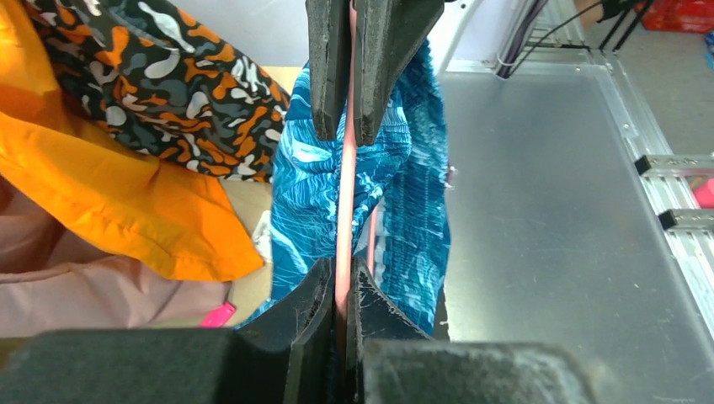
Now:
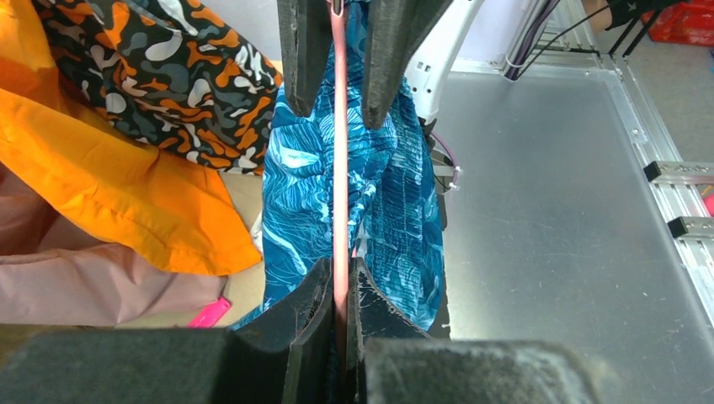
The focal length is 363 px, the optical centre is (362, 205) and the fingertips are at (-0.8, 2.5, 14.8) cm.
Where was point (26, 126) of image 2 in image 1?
[37, 151]
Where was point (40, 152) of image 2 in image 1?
[50, 175]
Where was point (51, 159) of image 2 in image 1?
[61, 181]
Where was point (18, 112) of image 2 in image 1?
[29, 138]
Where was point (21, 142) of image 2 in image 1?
[32, 167]
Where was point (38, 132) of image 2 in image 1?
[48, 156]
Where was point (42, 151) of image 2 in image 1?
[52, 174]
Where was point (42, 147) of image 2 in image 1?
[52, 170]
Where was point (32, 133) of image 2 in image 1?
[42, 157]
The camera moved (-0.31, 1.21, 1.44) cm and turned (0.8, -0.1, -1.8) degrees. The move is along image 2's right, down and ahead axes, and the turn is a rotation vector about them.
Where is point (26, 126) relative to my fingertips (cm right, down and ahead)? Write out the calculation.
Same point in image 1: (37, 151)
Lens distortion: small
Corrected for the turn = (37, 151) rotated by (-0.8, 0.1, 1.8) degrees = (41, 146)
Shift in y = 146 - 126 = 20 px
Pixels from centre = 146 - 205 = -59 px
Depth = (focal length · move down - pixels from centre · move ahead) / shift = (363 · 1.21 - (-59) · 1.44) / 20 = (439.23 - (-84.96)) / 20 = 524.19 / 20 = 26.2 cm
Right of the camera ≈ -24.6 cm
Down from the camera ≈ -5.8 cm
Offset = (right, down, depth) - fingertips = (-24.6, -5.8, 26.2) - (-0.8, 2.5, 14.8) = (-23.8, -8.3, 11.4) cm
Between the fingers? no
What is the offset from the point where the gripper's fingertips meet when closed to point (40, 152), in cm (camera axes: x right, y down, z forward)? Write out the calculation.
Same point in image 1: (50, 175)
Lens distortion: small
Corrected for the turn = (50, 175) rotated by (-0.8, 0.1, 1.8) degrees = (52, 170)
Shift in y = 170 - 152 = 18 px
Pixels from centre = 170 - 205 = -35 px
Depth = (focal length · move down - pixels from centre · move ahead) / shift = (363 · 1.21 - (-35) · 1.44) / 18 = (439.23 - (-50.4)) / 18 = 489.63 / 18 = 27.2 cm
Right of the camera ≈ -24.5 cm
Down from the camera ≈ -4.0 cm
Offset = (right, down, depth) - fingertips = (-24.5, -4.0, 27.2) - (-0.8, 2.5, 14.8) = (-23.7, -6.5, 12.4) cm
Between the fingers? no
